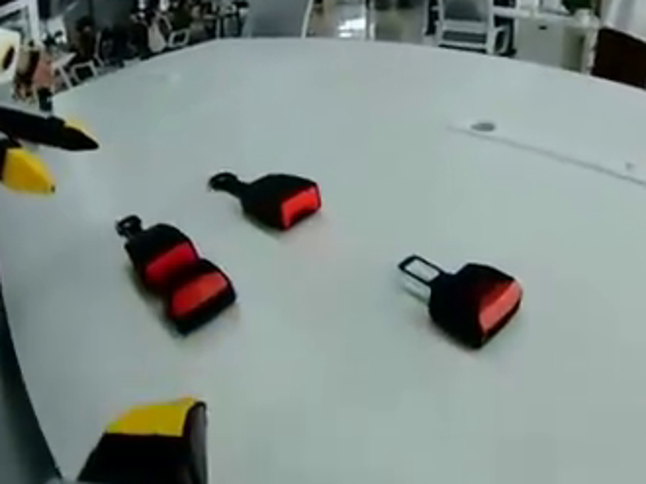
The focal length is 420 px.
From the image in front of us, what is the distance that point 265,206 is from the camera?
0.369 m

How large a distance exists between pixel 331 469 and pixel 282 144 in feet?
1.421

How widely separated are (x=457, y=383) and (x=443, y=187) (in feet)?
0.777

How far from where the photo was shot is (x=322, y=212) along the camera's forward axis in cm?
39.0

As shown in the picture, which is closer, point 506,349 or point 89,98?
point 506,349

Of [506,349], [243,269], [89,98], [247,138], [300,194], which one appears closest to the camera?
[506,349]

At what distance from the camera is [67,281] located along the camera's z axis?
0.343 meters

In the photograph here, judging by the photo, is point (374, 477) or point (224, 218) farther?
point (224, 218)

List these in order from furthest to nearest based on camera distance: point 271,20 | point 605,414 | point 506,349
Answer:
1. point 271,20
2. point 506,349
3. point 605,414

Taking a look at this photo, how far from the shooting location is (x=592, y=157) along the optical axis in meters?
0.441

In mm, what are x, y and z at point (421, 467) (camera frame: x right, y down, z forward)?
(44, 114, 182)

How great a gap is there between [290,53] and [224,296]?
105.8 centimetres

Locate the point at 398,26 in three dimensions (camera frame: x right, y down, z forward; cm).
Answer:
(93.4, -301.0, 515.2)

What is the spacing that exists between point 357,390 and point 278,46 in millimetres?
1335

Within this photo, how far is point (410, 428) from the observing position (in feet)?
0.664

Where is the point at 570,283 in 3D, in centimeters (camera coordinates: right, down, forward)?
(18.5, 3.3, 27.1)

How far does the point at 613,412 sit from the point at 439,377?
10.8cm

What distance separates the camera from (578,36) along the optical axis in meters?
2.501

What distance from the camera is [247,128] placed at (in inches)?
24.06

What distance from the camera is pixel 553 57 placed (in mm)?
2689

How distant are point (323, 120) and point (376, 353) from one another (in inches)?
17.17

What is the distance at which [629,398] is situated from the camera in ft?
0.595

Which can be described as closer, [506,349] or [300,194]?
[506,349]
